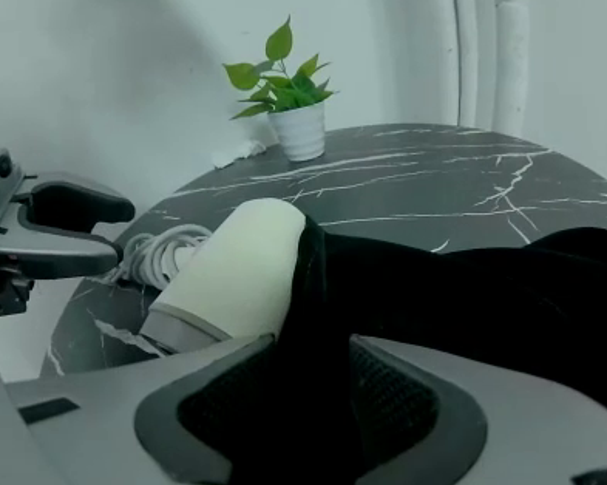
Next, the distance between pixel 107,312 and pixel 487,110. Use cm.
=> They're about 89.5cm apart.
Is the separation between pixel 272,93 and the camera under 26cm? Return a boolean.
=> false
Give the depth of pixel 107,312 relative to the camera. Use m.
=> Estimated at 0.211m.
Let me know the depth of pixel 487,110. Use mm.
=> About 486mm.
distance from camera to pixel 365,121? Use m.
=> 0.777m.
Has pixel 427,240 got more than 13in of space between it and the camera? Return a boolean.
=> false
